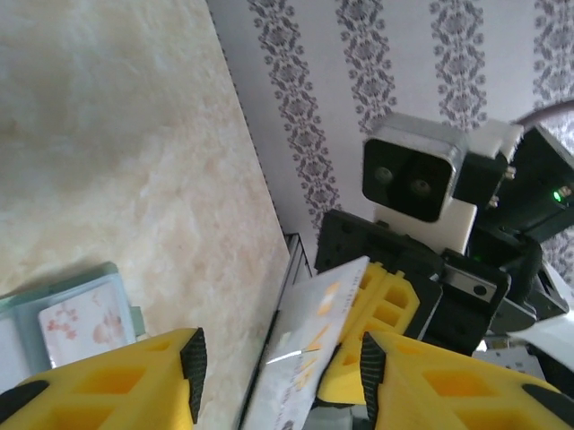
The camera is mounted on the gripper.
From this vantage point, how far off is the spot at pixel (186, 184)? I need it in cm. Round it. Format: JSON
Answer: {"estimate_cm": 39}
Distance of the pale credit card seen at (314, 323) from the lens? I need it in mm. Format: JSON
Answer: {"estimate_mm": 123}
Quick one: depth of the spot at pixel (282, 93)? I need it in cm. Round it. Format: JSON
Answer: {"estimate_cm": 62}
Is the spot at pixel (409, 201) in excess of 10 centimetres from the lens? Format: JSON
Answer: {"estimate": true}
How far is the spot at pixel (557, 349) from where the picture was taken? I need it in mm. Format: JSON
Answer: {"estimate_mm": 312}
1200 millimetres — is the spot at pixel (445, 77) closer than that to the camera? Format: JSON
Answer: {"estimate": true}
